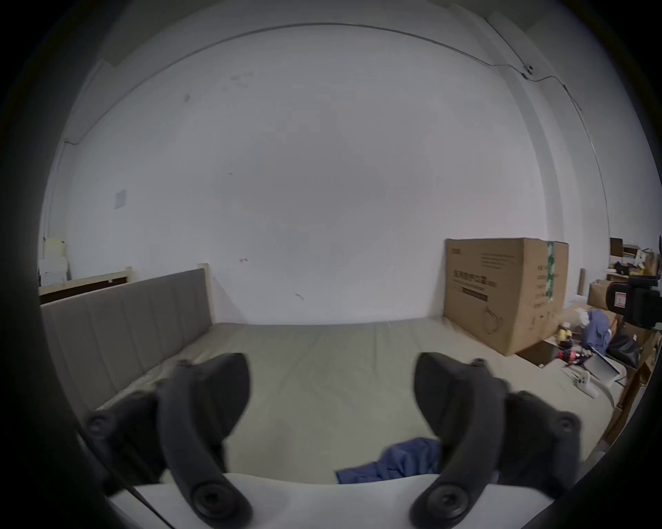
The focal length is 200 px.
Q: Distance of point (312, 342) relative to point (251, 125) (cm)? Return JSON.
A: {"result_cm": 137.2}
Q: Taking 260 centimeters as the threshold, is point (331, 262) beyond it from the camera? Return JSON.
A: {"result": false}
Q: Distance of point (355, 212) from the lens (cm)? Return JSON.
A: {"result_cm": 108.7}
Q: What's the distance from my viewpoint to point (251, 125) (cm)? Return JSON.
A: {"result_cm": 100.8}
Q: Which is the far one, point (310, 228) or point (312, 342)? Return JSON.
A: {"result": "point (310, 228)"}
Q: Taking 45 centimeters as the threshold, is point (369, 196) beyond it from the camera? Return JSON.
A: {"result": true}
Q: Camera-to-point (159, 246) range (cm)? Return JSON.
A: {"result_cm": 106.3}
